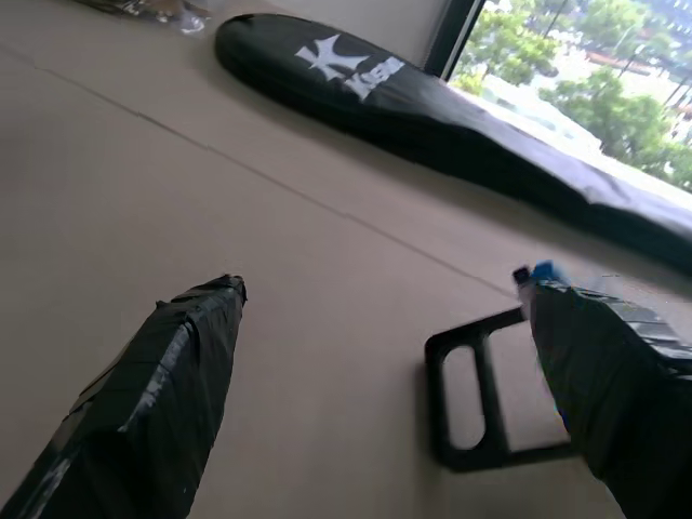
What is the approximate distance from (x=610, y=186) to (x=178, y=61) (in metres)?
0.485

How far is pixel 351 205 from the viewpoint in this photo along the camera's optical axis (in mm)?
338

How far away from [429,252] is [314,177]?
0.111 meters

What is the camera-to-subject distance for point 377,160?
40.1 centimetres

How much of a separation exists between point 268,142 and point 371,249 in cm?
13.9

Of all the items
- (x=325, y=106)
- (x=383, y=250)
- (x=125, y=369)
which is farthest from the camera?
(x=325, y=106)

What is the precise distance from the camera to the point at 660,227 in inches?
17.24

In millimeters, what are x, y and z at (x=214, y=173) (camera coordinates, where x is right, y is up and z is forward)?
(-93, 63, 315)

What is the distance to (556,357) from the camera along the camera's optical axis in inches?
3.48

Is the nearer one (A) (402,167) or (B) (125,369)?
(B) (125,369)

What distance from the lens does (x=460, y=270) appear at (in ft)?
1.061

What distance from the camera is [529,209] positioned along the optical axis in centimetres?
43.3

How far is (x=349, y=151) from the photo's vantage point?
396 millimetres

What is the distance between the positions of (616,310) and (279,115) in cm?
37.9

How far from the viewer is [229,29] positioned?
0.475m

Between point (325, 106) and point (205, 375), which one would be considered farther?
point (325, 106)

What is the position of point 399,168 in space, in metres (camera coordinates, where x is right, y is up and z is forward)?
(0.055, 0.086, 0.404)

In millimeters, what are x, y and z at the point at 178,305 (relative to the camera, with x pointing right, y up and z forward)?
(-31, -9, 81)

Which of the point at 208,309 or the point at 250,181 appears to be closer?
the point at 208,309

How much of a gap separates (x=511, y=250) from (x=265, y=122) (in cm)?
24.6

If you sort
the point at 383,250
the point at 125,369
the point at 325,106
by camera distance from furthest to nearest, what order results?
1. the point at 325,106
2. the point at 383,250
3. the point at 125,369

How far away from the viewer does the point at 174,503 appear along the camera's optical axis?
0.215ft

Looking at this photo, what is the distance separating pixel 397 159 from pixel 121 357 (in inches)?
14.87
